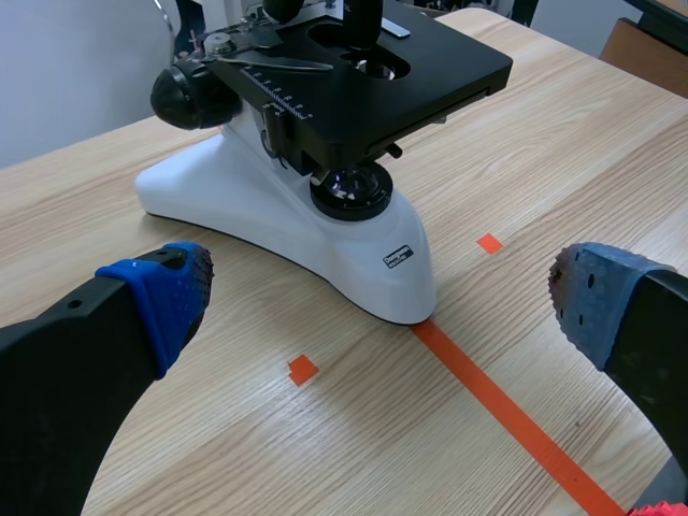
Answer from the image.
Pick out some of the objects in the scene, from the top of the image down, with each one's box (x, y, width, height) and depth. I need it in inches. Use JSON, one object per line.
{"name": "white and black microscope", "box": [135, 0, 377, 325], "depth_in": 8.9}
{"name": "orange tape square", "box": [477, 233, 26, 22], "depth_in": 16.0}
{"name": "orange tape strip", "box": [413, 320, 215, 196], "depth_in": 11.6}
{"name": "orange tape square", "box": [288, 355, 31, 31], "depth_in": 12.7}

